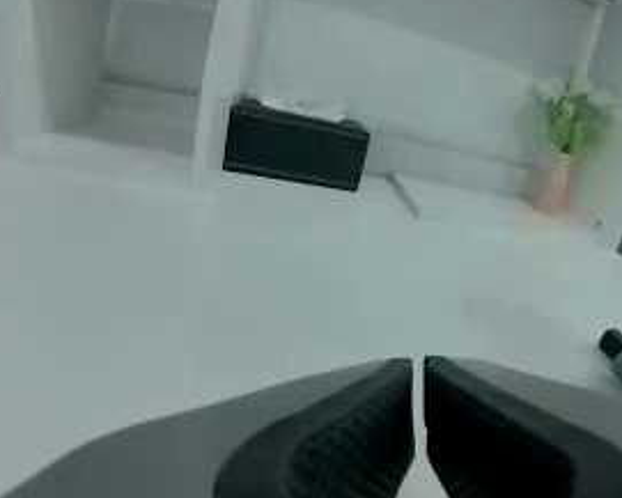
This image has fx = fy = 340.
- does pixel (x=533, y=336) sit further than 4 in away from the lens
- Yes.
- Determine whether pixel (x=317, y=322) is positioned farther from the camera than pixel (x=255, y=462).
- Yes.
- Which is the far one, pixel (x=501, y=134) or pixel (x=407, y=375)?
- Pixel (x=501, y=134).
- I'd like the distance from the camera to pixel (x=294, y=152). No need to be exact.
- 20 in.
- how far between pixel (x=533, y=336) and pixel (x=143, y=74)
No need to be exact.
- 28 in.
